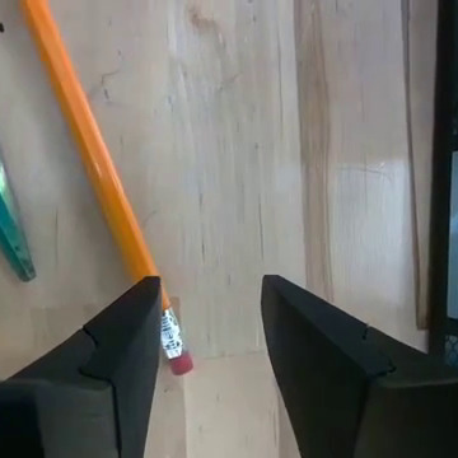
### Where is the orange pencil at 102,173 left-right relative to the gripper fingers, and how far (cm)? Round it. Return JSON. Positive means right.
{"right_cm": -3}

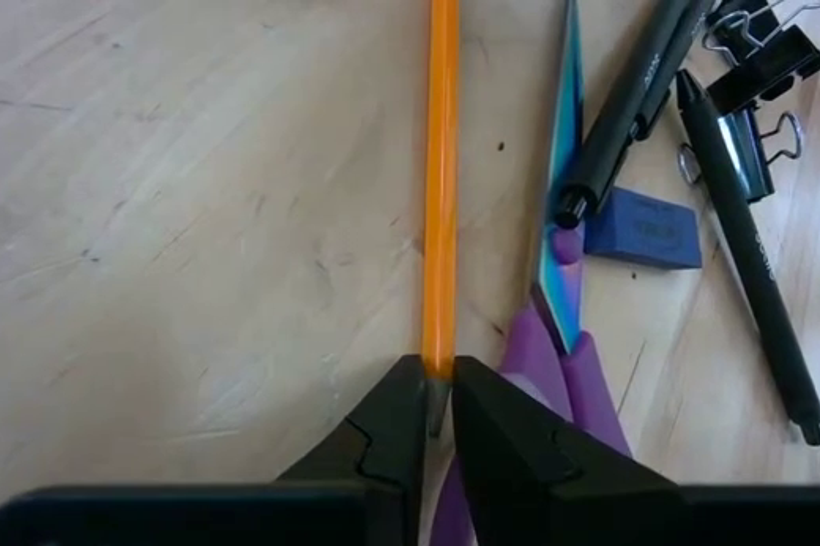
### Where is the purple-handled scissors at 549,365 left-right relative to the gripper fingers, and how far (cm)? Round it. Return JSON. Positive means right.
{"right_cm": 3}

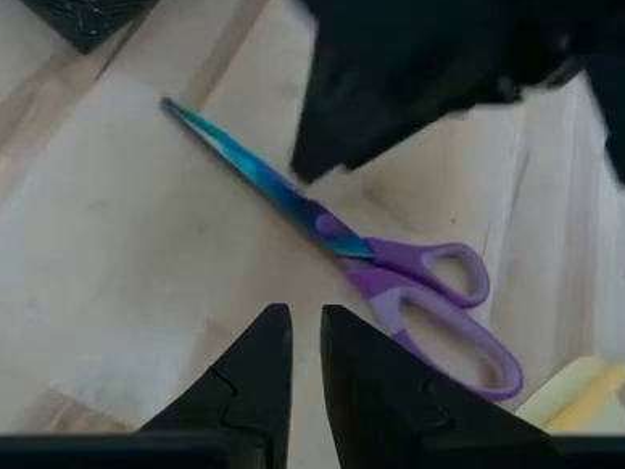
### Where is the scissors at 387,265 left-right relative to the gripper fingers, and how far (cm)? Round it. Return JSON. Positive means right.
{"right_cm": 5}

